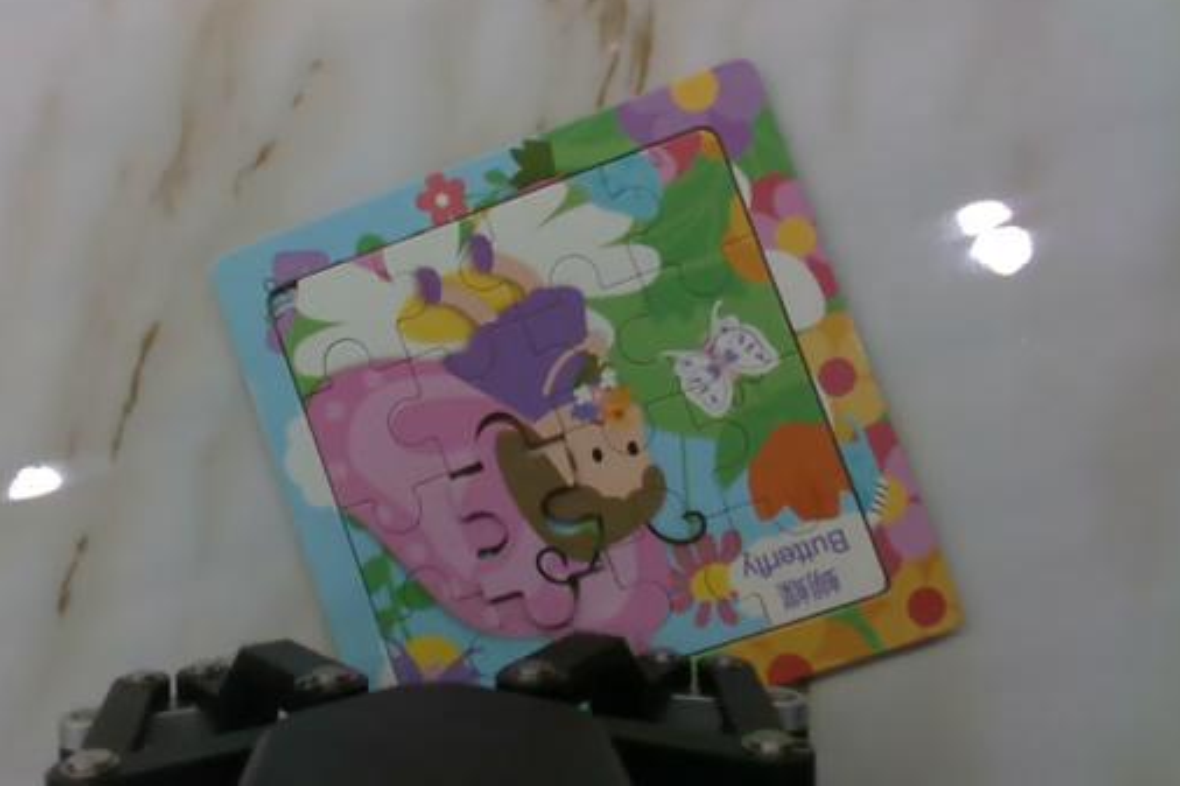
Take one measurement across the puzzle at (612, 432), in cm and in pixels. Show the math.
Actual span ≈ 14.6 cm
Edge pixels: (309, 549), (854, 340)
Apparent span = √((854 - 309)² + (549 - 340)²) = 584 px
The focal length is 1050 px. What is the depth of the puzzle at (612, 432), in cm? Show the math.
Depth = focal length · actual span / apparent span = 1050 · 14.6 / 584 = 26.2 cm
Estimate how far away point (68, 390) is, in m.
0.285
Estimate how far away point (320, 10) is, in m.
0.280
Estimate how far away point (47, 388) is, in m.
0.285
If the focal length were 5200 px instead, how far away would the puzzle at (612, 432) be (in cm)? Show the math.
Depth = focal length · actual span / apparent span = 5200 · 14.6 / 584 = 130.0 cm
